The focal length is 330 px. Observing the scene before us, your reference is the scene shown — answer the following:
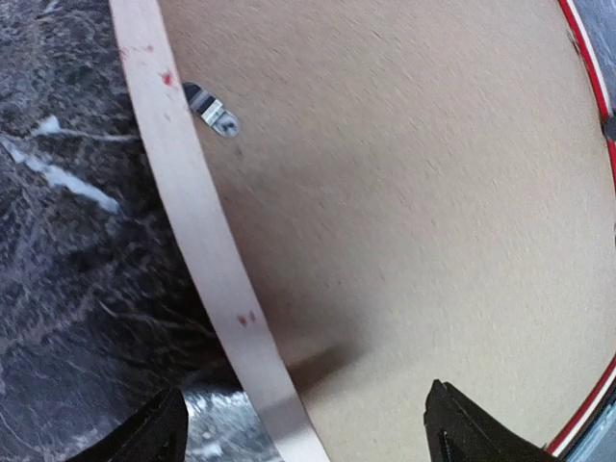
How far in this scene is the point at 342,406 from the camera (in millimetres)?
122

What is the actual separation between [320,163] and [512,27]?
16.5cm

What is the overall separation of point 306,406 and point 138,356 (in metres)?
0.067

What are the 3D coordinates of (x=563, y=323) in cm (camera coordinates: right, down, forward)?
(18.0, 6.2, 16.9)

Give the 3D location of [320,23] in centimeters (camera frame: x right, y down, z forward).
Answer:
(0.9, -8.3, 11.3)

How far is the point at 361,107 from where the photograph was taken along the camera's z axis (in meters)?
0.119

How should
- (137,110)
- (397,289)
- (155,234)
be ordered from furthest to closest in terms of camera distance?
(397,289)
(155,234)
(137,110)

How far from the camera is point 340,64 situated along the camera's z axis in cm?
11.6

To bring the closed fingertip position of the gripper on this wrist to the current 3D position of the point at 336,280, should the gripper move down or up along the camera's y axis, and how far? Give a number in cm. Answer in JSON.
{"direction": "up", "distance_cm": 3.7}

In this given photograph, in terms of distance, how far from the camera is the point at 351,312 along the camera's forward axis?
0.121 m

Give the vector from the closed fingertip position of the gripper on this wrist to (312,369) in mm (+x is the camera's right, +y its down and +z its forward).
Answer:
(2, -2, 25)

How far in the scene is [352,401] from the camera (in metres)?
0.123

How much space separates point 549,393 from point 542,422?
0.027 meters

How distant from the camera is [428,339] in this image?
132 mm

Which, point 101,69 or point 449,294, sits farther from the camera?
point 449,294

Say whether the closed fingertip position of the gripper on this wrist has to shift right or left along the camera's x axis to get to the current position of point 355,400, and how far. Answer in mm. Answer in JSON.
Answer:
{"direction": "right", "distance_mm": 21}

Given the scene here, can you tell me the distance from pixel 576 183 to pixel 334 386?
0.666ft

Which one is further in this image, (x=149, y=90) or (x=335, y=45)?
(x=335, y=45)

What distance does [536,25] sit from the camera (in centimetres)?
15.7

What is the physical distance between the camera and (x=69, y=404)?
94 millimetres

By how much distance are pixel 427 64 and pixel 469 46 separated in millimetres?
36

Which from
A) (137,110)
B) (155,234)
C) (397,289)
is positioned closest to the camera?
(137,110)

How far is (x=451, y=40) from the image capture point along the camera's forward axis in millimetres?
132

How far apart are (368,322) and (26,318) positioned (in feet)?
0.429

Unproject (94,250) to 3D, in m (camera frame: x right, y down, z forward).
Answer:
(-0.070, 0.006, 0.098)

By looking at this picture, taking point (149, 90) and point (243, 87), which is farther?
point (243, 87)

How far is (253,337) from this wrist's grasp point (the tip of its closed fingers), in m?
0.028
